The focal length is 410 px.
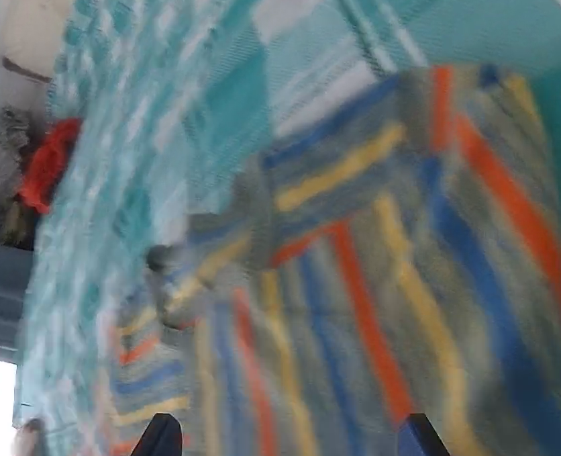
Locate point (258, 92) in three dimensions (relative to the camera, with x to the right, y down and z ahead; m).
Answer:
(-0.015, -0.095, 0.278)

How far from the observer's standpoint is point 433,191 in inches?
5.86

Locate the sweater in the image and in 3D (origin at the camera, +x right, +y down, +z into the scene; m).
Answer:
(369, 310), at (0.035, 0.032, 0.159)

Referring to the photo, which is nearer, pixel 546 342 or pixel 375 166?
pixel 546 342

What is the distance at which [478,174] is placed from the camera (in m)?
0.134

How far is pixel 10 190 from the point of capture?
1.909 meters

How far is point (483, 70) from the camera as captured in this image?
0.464 ft

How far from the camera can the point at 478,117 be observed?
13.7 centimetres

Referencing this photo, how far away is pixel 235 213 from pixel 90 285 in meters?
0.337

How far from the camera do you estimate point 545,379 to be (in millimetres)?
97

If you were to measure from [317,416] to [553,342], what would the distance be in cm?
10.4

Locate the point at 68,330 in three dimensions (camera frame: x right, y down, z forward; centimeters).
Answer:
(-32.8, 14.4, 56.2)

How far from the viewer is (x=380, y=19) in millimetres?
201

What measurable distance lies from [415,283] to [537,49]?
0.347 ft

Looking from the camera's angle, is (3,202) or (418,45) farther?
(3,202)

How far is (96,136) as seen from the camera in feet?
2.853

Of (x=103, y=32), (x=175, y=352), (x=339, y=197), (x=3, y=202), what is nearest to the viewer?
(x=339, y=197)

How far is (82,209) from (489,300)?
0.744m
